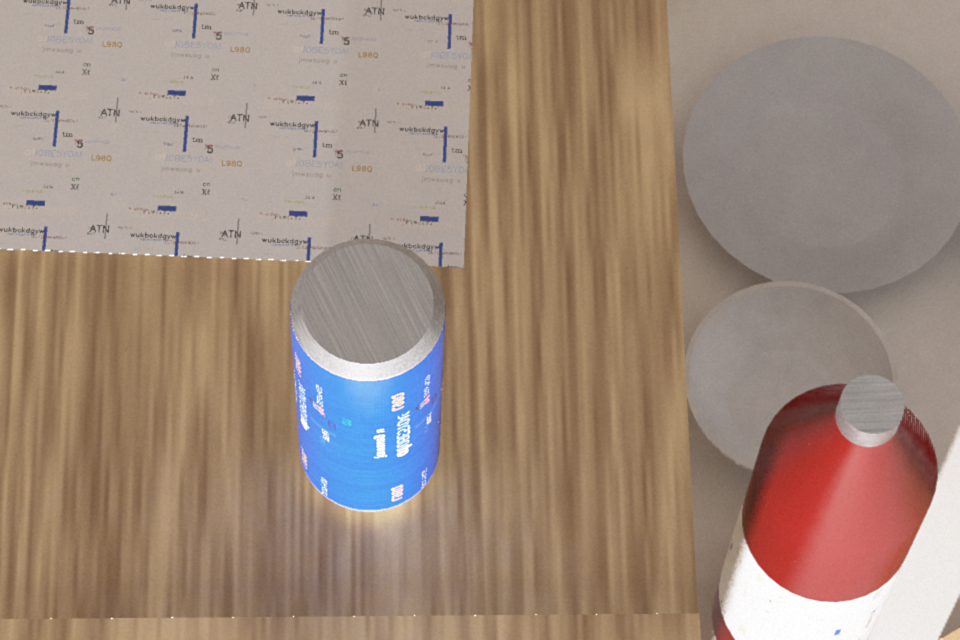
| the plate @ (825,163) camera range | 179 centimeters |
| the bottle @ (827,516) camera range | 143 centimeters |
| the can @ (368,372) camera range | 101 centimeters |
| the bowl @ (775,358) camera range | 173 centimeters |
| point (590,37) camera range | 121 centimeters |
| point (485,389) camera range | 115 centimeters |
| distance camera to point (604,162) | 119 centimeters |
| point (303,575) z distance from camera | 111 centimeters |
